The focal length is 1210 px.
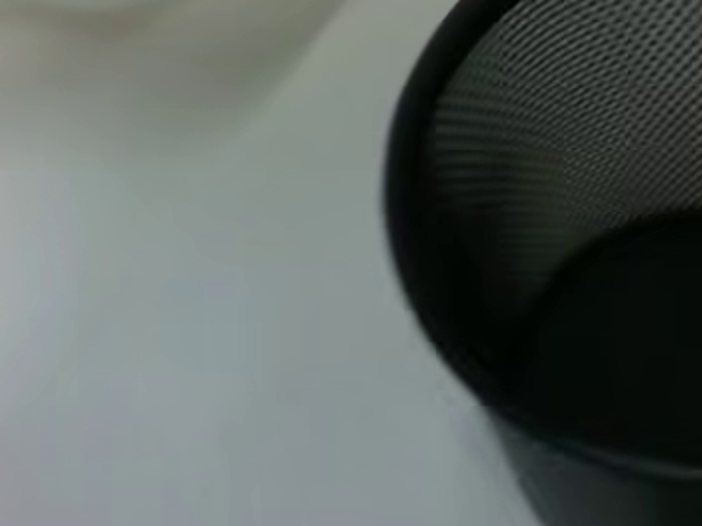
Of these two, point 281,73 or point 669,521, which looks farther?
point 281,73

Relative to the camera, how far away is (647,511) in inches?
6.09

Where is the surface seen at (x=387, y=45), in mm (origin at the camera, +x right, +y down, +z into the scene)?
(9, -52, 285)

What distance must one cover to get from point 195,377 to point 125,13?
0.101 metres

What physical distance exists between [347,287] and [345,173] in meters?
0.028

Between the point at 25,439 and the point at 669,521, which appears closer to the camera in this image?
the point at 669,521

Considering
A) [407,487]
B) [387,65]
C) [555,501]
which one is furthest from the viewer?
[387,65]

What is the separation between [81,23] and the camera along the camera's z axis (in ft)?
1.018

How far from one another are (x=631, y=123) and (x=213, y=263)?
0.346 feet

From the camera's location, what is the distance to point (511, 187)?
204 mm

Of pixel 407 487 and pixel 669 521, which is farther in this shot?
pixel 407 487

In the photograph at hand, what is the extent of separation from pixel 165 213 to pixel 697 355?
12.4 cm

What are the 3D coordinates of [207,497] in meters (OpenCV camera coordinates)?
(-0.030, 0.048, 0.252)

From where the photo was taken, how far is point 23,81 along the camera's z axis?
0.308 m

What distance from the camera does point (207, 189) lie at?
0.924 ft

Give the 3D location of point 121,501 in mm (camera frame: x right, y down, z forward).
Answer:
(-48, 50, 256)

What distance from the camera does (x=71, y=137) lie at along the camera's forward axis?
0.297 m

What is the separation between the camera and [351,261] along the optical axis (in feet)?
0.871

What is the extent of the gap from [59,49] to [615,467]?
0.712 feet

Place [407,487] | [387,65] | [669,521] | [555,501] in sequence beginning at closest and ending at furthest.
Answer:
[669,521] < [555,501] < [407,487] < [387,65]

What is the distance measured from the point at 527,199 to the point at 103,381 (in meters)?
0.109

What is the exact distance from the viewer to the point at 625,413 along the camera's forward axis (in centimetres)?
23.4

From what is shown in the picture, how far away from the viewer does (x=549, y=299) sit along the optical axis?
0.243 metres
